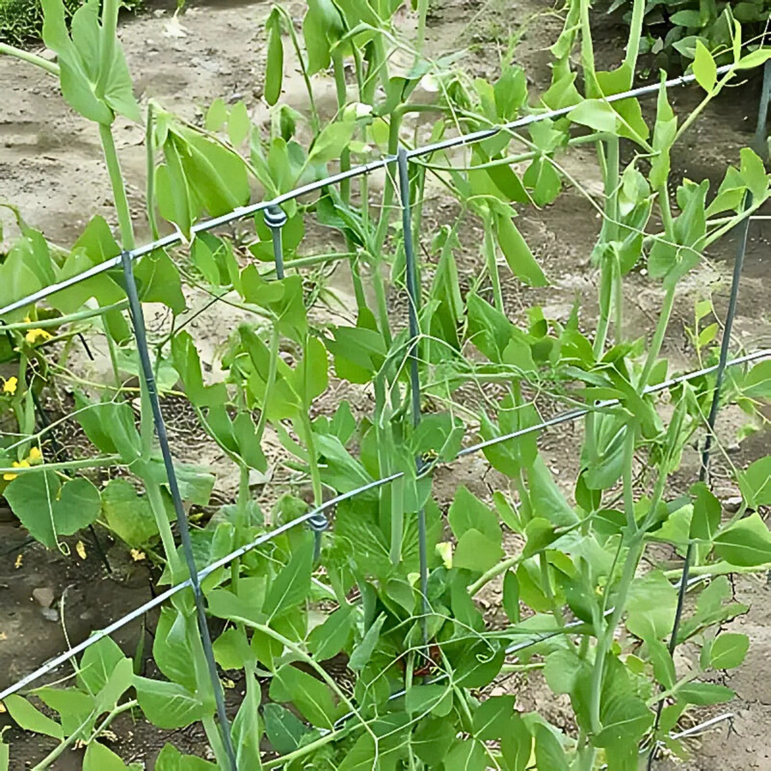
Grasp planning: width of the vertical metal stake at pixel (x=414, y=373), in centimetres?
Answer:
0.6 cm wide.
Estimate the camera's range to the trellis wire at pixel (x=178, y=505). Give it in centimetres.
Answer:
That's 115.7 cm.
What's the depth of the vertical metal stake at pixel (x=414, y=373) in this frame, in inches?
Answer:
I'd say 47.3 in.
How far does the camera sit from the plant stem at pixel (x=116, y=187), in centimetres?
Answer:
It's roughly 104.6 cm from the lens.
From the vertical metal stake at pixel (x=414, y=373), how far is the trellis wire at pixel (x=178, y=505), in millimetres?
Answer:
That's roughly 199 mm.
